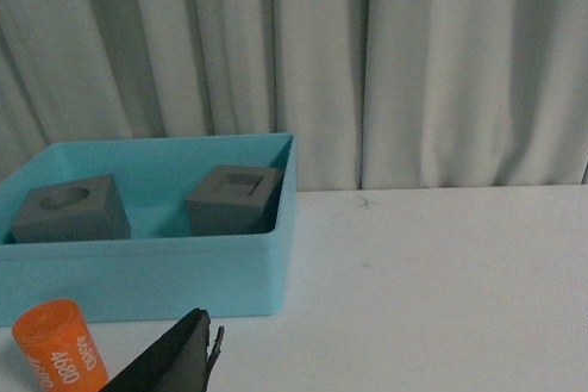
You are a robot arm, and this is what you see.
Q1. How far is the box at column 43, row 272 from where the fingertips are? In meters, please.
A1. about 0.433m

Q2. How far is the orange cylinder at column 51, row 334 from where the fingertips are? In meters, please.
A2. about 0.346m

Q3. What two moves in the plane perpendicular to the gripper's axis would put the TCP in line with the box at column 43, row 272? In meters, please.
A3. left 0.282m / down 0.196m

